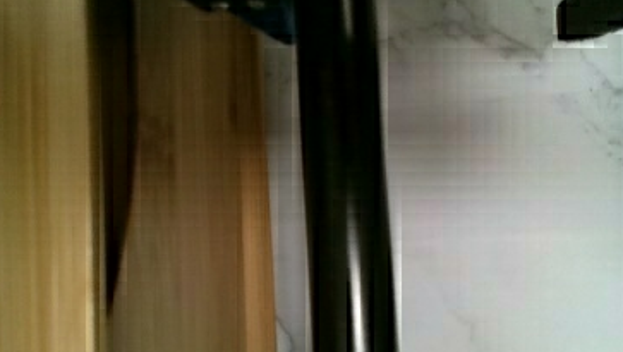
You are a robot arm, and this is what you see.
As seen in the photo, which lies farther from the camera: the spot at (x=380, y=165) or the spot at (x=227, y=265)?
Looks like the spot at (x=227, y=265).
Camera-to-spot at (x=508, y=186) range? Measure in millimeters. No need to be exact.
Looks like 207 mm.
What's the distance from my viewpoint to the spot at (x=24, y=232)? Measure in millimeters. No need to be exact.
It's 97 mm away.
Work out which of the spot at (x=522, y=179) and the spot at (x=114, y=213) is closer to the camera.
the spot at (x=114, y=213)
